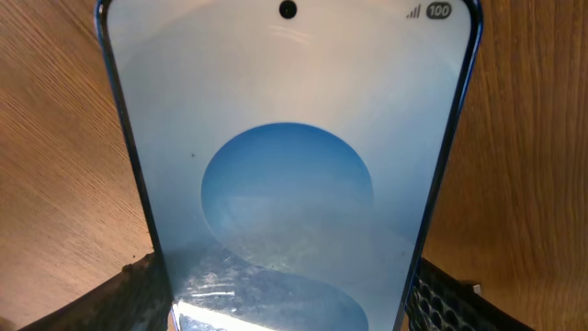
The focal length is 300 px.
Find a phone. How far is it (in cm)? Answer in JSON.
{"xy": [288, 97], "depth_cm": 6.8}
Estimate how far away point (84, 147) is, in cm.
17.8
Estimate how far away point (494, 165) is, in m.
0.190
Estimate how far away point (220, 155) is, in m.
0.075
